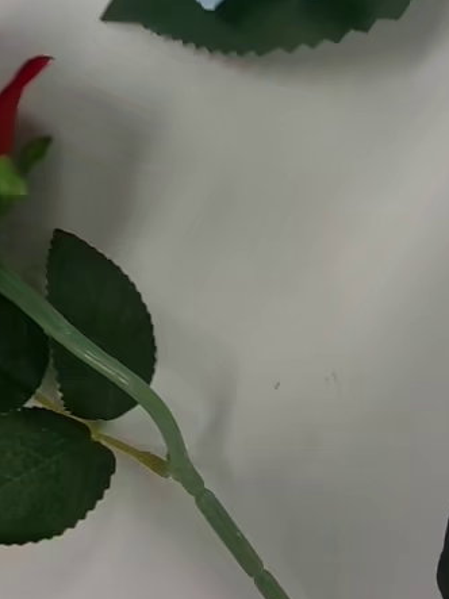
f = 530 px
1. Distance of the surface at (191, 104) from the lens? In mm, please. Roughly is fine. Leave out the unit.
152
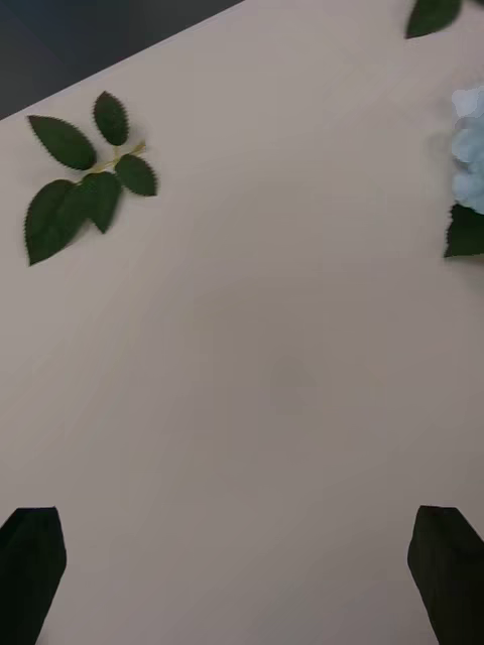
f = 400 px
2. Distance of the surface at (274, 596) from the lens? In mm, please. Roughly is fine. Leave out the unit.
234
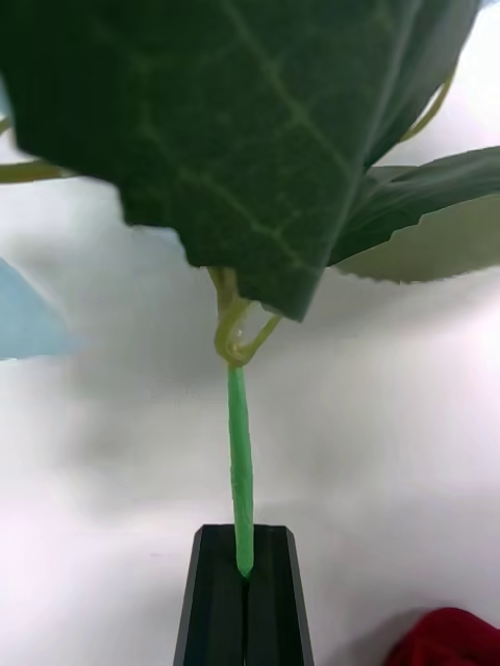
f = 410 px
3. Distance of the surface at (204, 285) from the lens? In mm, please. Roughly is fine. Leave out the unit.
135
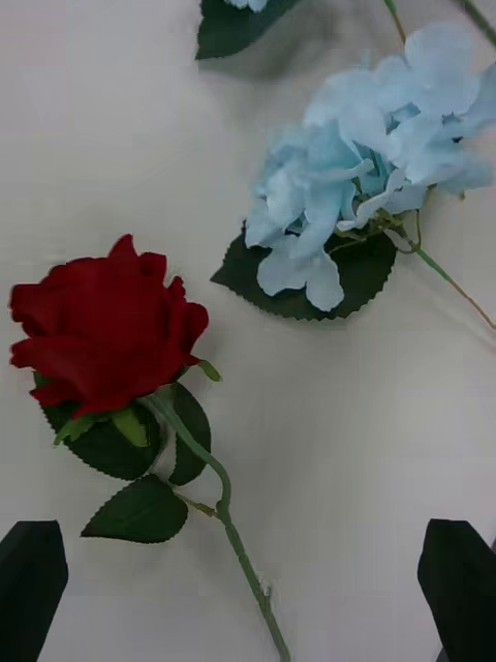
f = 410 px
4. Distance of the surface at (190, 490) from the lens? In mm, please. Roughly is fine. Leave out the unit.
226
